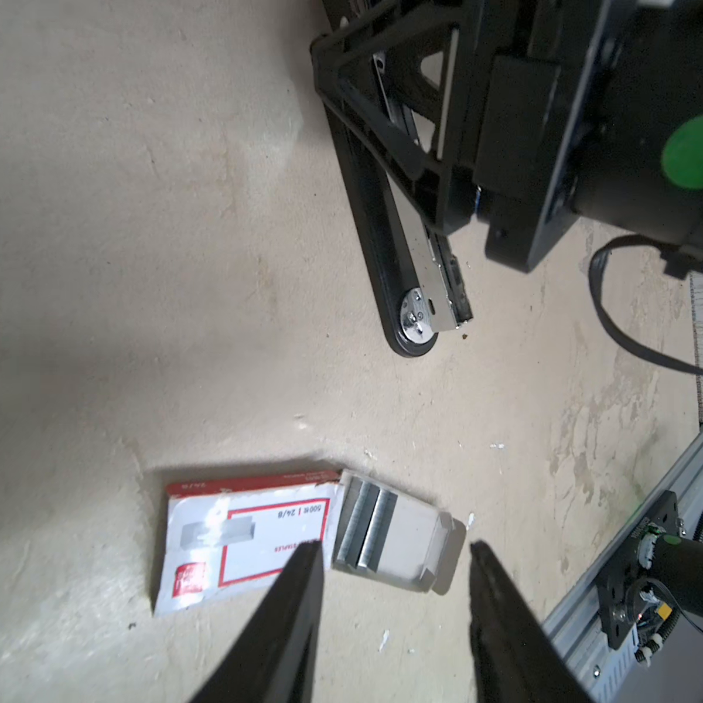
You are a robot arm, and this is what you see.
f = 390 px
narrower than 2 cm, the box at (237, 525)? no
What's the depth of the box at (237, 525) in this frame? ~14.9 cm
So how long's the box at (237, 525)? ~6.6 cm
